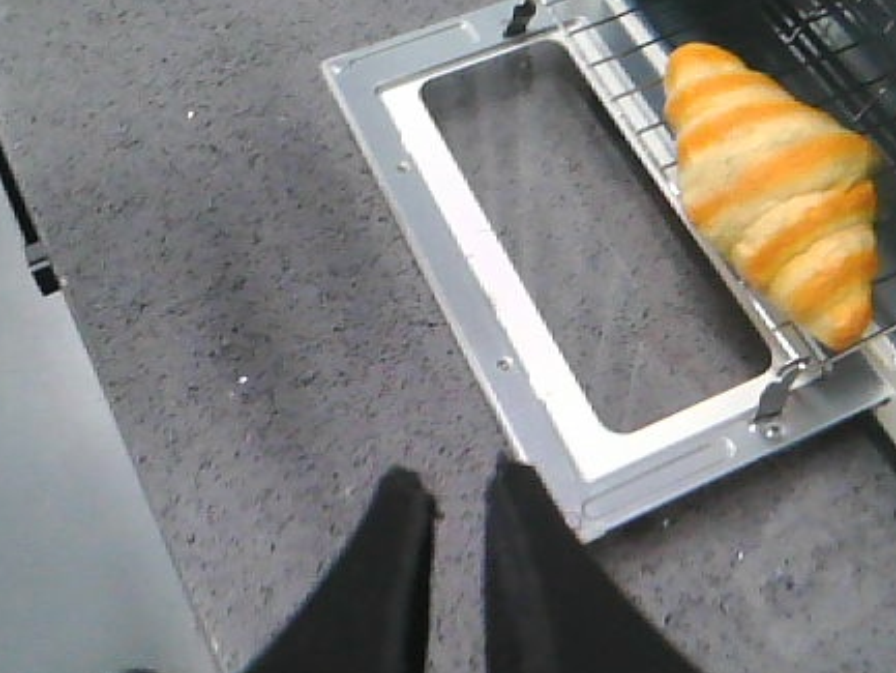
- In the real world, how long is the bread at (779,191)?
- About 0.117 metres.
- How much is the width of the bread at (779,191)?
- About 0.071 metres.
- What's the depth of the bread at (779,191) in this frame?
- About 0.403 metres.
